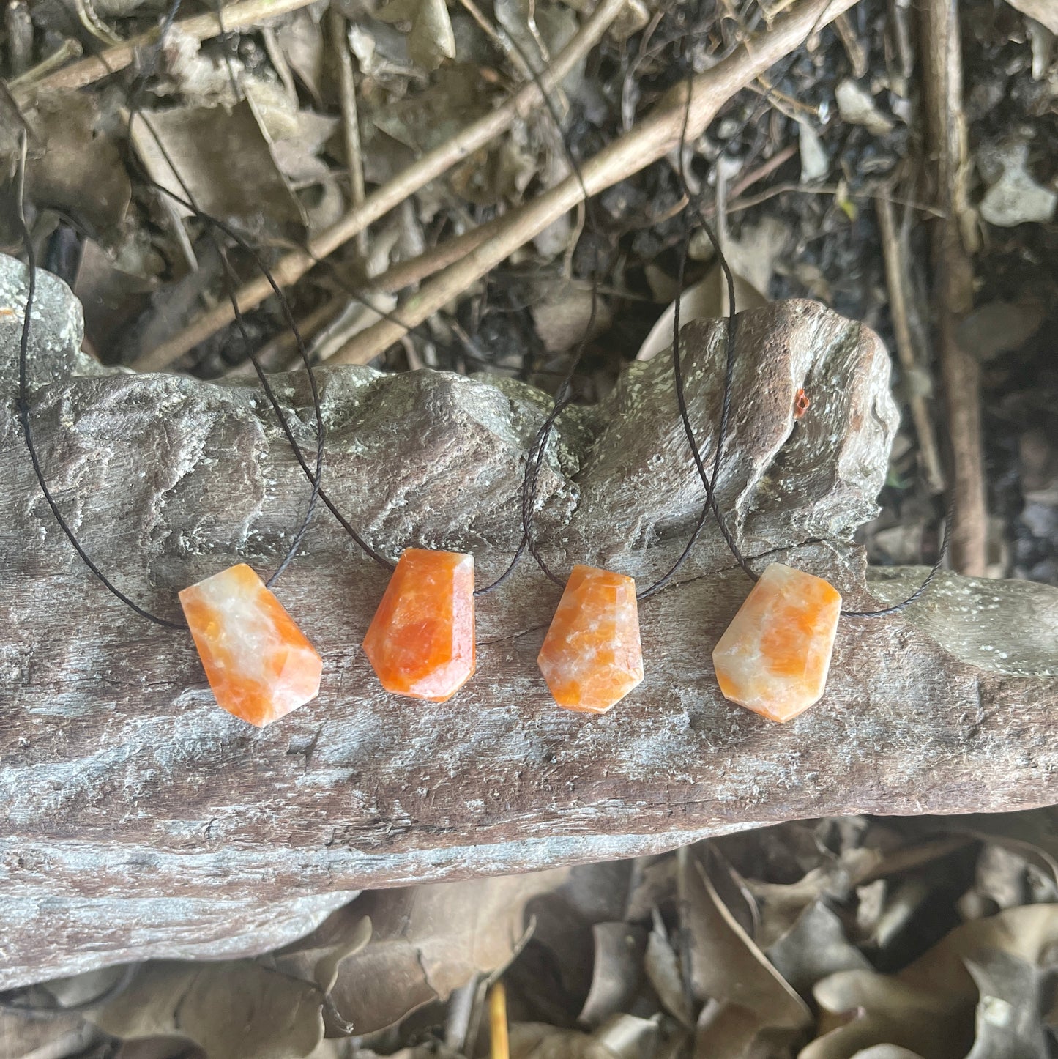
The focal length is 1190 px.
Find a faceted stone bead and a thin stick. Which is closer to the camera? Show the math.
Faceted stone bead: pixel (250, 647), depth ≈ 21.5 cm
Thin stick: pixel (906, 344), depth ≈ 33.0 cm
Depths: 21.5 < 33.0
Closer to the camera: faceted stone bead
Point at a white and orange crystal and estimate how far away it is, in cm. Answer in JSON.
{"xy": [778, 643], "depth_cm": 21.9}
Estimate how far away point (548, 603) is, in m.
0.233
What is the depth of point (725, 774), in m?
0.222
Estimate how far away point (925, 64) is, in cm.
30.8
